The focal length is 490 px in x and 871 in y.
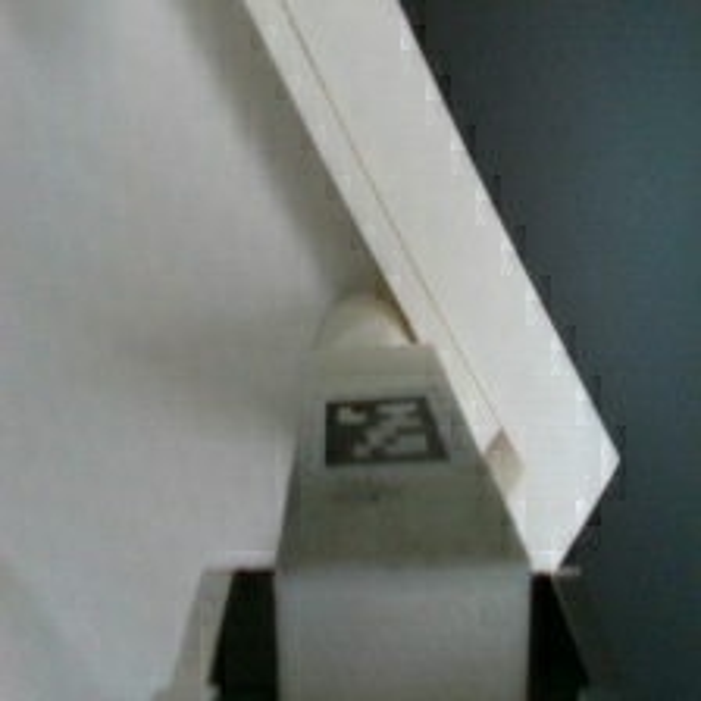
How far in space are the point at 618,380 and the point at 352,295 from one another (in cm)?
9.2

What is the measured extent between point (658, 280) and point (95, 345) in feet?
0.597

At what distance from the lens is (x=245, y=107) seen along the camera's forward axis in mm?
147

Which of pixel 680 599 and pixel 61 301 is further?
pixel 680 599

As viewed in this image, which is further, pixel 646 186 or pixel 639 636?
pixel 639 636

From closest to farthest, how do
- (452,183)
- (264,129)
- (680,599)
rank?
(452,183)
(264,129)
(680,599)

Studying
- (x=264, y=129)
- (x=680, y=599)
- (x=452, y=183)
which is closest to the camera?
(x=452, y=183)

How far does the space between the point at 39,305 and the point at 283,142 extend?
0.260 ft

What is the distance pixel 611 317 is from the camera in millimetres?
165

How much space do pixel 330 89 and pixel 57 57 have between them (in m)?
0.082

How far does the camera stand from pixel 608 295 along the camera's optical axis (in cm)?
16.4

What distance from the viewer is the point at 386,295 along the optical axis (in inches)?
6.22

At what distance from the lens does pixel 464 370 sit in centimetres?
13.4

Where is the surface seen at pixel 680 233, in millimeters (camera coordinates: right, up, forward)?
(107, 21, 164)

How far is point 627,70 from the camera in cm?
15.6

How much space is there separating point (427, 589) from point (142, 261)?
120mm

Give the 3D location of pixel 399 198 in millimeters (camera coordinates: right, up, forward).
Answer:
(11, 21, 126)

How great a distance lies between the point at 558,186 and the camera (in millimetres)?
158

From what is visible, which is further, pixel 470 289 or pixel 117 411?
pixel 117 411

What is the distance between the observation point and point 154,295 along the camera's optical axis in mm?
153

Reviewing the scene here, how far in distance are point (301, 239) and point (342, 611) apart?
0.329ft

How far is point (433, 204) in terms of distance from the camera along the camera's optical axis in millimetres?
127

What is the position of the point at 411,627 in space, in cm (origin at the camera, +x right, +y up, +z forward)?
(0.7, -2.0, 6.3)
